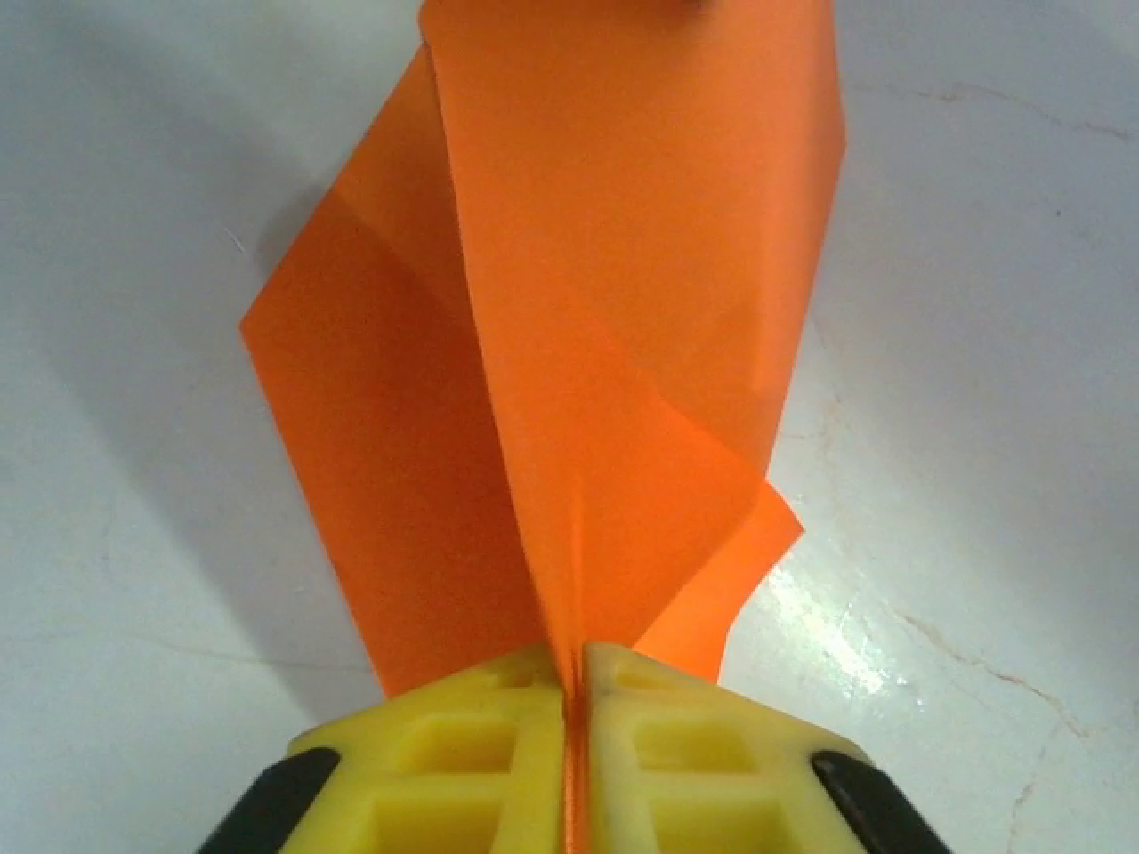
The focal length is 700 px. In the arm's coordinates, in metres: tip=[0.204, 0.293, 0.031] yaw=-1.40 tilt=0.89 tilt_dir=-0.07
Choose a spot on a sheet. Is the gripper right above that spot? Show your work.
Sheet: at (623, 267)
Where the gripper would land: (540, 682)
Error right in the image ≈ 0.014 m
Error up in the image ≈ 0.080 m
Image right, in the arm's axes = (cos(yaw), sin(yaw)) = (cos(-1.40), sin(-1.40)) = (0.170, -0.985)
Image up, in the arm's axes = (-sin(yaw), cos(yaw)) = (0.985, 0.170)
Move = error right × image right + error up × image up = 0.014 × (0.170, -0.985) + 0.080 × (0.985, 0.170) = (0.081, 0.000) m
Target = tip + move = (0.204, 0.293) + (0.081, 0.000) = (0.285, 0.293) m
Length of the move = √(0.081² + 0.000²) = 0.081 m
Lined up (within 0.02 m)? 0.081 ≥ 0.02, so no
